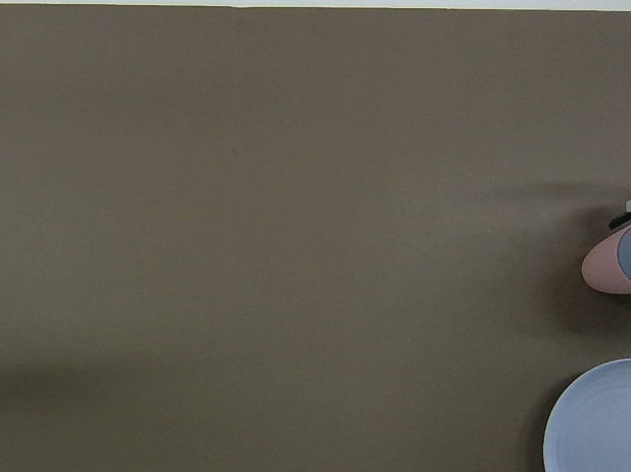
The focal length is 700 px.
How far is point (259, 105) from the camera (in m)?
0.889
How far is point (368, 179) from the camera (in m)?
0.879
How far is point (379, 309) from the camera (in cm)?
85.8
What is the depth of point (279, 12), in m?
0.895
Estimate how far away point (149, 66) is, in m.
0.891
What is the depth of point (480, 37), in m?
0.894
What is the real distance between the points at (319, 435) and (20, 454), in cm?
35.9
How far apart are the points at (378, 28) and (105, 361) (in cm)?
54.5
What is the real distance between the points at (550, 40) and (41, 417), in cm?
79.6
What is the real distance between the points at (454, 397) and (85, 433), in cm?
44.8
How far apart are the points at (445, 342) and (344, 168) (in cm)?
25.0
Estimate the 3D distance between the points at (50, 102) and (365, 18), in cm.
41.6
